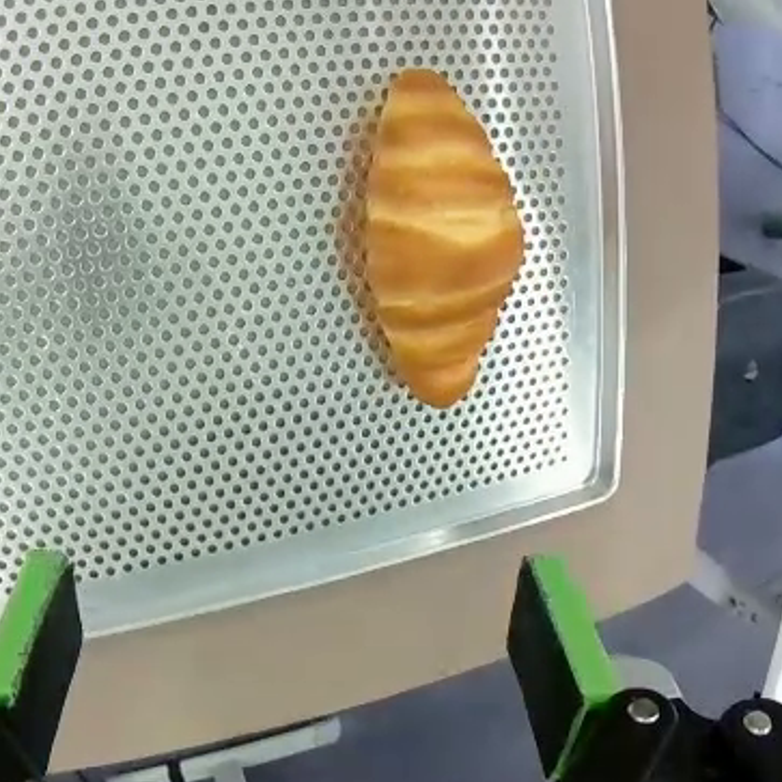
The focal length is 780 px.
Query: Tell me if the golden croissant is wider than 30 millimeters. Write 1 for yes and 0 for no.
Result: 1
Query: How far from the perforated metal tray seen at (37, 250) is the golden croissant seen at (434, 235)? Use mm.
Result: roughly 159 millimeters
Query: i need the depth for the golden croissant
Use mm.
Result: roughly 300 millimeters
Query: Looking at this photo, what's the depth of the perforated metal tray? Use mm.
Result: roughly 305 millimeters
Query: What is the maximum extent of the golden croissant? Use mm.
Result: roughly 141 millimeters
